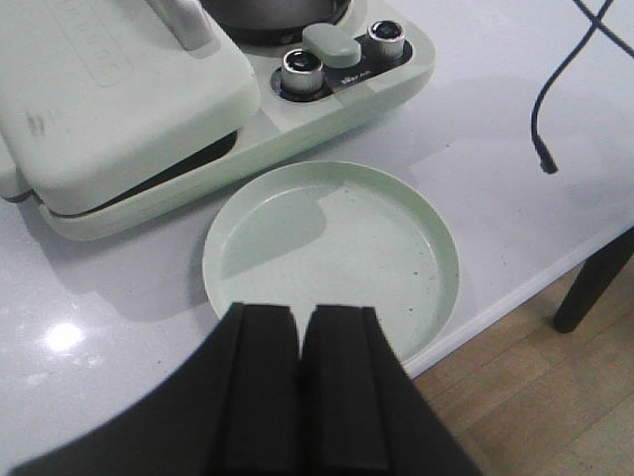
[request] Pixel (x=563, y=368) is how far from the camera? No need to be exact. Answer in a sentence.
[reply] Pixel (x=563, y=368) sits about 124 cm away.
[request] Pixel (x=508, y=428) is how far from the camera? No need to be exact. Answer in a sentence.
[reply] Pixel (x=508, y=428) sits about 115 cm away.
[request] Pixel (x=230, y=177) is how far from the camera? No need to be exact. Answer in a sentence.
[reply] Pixel (x=230, y=177) sits about 42 cm away.
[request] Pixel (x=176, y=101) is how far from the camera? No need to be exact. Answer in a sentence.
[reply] Pixel (x=176, y=101) sits about 36 cm away.
